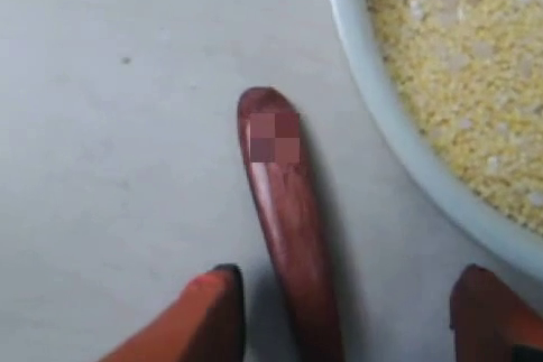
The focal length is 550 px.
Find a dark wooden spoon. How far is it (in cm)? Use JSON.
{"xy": [276, 160], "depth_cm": 12.2}
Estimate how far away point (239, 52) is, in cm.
12.9
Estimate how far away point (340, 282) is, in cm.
13.4
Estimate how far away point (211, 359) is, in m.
0.095
